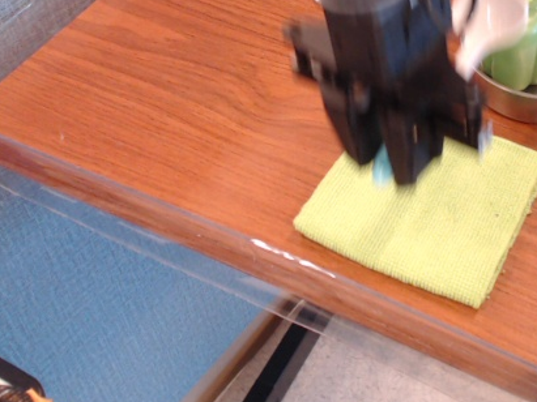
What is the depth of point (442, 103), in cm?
30.2
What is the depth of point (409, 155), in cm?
33.0
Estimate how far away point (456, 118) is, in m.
0.319
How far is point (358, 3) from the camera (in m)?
0.279
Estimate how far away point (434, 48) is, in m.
0.323
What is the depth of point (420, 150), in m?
0.324
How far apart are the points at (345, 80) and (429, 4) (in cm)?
5.3
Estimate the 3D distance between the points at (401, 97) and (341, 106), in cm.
2.7
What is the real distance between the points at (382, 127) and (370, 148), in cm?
1.1
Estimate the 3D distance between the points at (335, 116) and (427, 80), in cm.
5.6
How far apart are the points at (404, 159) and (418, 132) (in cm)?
2.3
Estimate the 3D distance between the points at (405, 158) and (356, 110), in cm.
3.3
